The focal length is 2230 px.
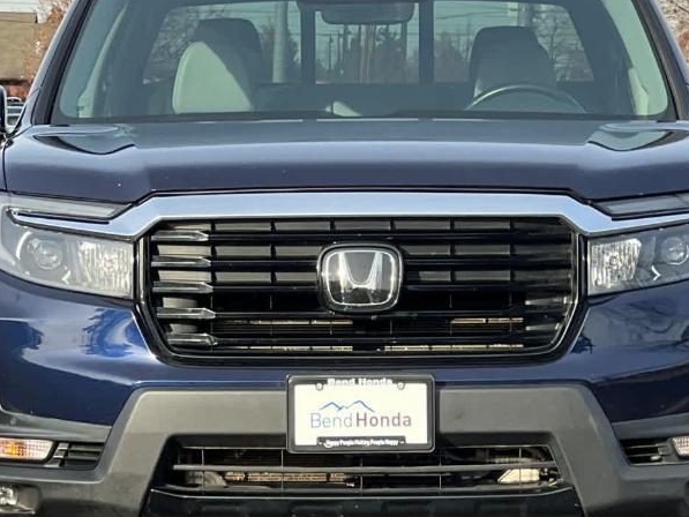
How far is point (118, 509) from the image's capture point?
17.5 feet

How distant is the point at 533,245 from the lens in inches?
212

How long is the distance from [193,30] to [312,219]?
5.27 feet

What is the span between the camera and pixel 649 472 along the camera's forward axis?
17.5 ft

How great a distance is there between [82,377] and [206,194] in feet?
1.76

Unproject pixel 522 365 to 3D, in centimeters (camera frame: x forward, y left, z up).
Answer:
(528, -42, -25)

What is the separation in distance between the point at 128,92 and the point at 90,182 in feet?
3.71

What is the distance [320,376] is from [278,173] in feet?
1.78

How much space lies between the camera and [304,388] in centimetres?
523

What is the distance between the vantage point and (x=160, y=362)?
5.29 metres

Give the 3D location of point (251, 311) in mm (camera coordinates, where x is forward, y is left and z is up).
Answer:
(5373, 225, -127)

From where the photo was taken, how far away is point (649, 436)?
532cm

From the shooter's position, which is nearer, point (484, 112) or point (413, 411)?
point (413, 411)

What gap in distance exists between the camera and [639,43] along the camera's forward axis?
6.75m

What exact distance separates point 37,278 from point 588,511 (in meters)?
1.45

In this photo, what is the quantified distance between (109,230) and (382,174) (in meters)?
0.68

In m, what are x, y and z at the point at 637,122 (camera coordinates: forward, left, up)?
(6.32, -0.83, 0.38)

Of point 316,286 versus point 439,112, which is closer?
point 316,286

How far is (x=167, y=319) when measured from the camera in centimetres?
537

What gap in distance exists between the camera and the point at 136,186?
215 inches
